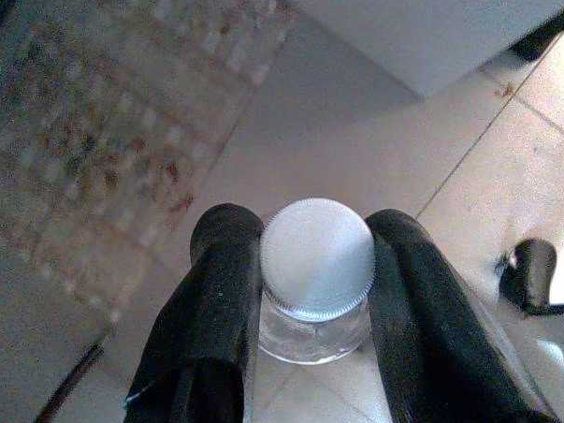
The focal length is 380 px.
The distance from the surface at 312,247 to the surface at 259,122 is 24.2 inches.
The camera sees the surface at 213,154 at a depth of 27.2 inches.
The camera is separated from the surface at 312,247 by 3.4 inches.
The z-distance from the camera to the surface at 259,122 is 26.7 inches.
